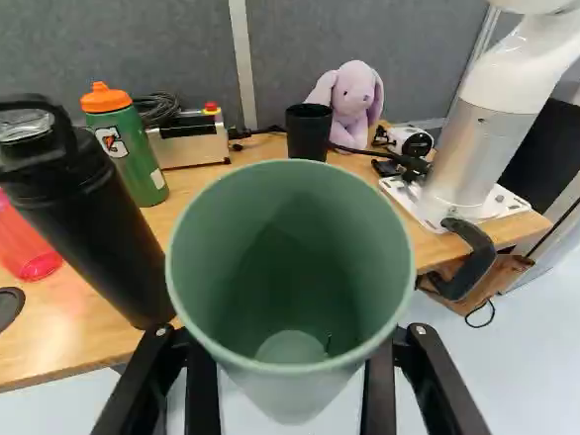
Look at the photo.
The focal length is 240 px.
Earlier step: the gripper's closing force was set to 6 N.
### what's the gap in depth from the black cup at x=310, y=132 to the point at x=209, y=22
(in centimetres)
16.4

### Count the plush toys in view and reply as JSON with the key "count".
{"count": 1}

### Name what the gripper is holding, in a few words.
A green cup

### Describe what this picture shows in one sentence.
A gripper holds a green cup in front of a wooden table with bottles, a black cup, a plush rabbit and a white robot arm base on it.

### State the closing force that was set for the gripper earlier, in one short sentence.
The closing force was set to 6 N.

